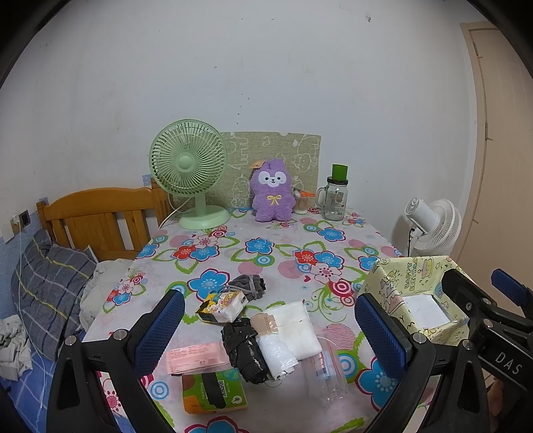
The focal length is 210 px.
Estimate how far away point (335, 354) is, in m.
0.226
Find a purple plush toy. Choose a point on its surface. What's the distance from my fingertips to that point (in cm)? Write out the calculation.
Where the fingertips would meet: at (268, 286), depth ≈ 13.1 cm
Purple plush toy: at (270, 184), depth ≈ 63.9 cm
Ahead = object depth − fingertip depth = 63.9 − 13.1 = 50.8 cm
Right of the fingertips ≈ 0.8 cm
Down from the fingertips ≈ -19.0 cm
Distance = √(ahead² + right² + down²) = √(50.8² + 0.8² + (-19.0)²) = 54.2 cm
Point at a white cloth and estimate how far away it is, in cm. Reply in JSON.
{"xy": [110, 271], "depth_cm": 51.1}
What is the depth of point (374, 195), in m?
0.794
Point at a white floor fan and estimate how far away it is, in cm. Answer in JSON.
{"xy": [437, 220], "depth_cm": 65.3}
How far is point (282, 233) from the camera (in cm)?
58.3
